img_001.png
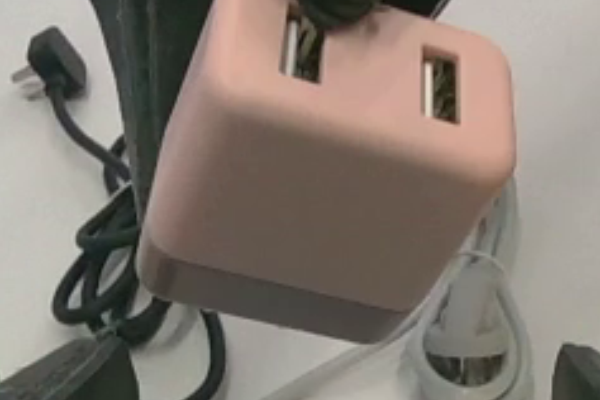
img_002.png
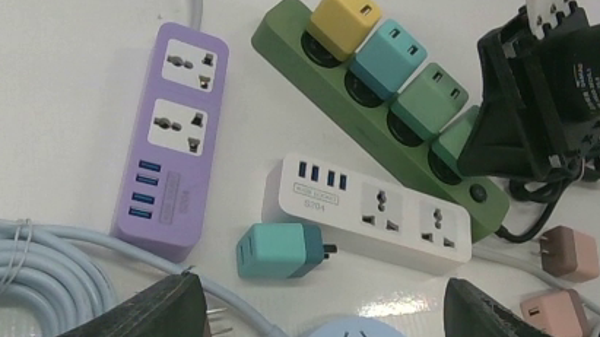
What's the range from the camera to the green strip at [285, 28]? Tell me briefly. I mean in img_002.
The green strip at [285, 28] lies at roughly 43.0 cm from the camera.

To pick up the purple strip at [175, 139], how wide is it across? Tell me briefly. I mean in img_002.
The estimated width of the purple strip at [175, 139] is 4.9 cm.

